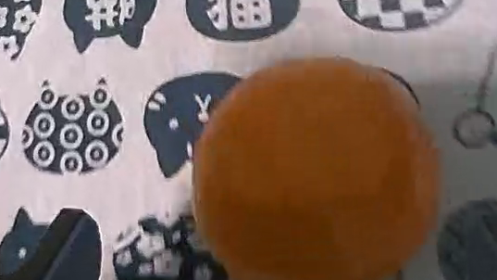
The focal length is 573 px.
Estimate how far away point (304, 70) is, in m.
0.14
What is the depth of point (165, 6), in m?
0.20
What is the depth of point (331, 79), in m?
0.14
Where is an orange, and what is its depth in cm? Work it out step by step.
Location: (317, 179)
Edge pixels: (193, 190), (440, 182)
Size in pixels = sqrt((440 - 193)**2 + (190 - 182)**2) = 247 px
Real size ~ 6.0 cm
Distance from the camera = focal length * real size / size in pixels = 573 * 6.0 / 247 = 13.9 cm
